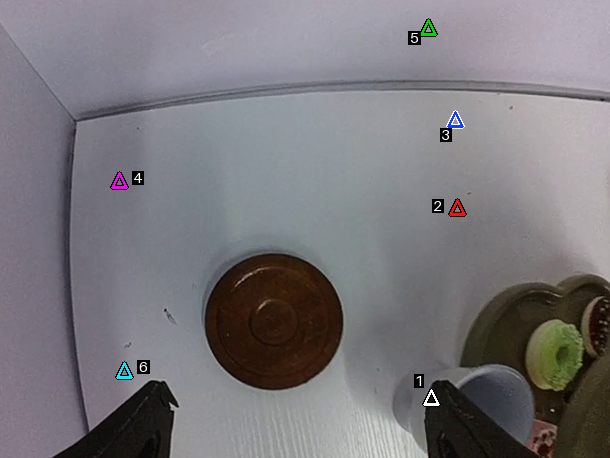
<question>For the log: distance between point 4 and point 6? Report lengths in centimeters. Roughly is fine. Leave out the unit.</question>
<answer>17</answer>
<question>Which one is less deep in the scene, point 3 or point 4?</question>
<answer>point 4</answer>
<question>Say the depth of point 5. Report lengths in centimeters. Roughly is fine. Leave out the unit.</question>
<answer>30</answer>
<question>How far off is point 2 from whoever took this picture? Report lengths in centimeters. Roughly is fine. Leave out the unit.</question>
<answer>34</answer>
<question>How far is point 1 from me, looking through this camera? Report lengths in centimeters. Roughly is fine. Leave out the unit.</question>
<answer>9</answer>
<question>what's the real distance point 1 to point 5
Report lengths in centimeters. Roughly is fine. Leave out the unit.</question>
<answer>32</answer>
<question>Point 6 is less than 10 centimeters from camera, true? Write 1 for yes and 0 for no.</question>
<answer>0</answer>
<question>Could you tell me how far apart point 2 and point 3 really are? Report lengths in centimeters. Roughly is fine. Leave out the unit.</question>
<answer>10</answer>
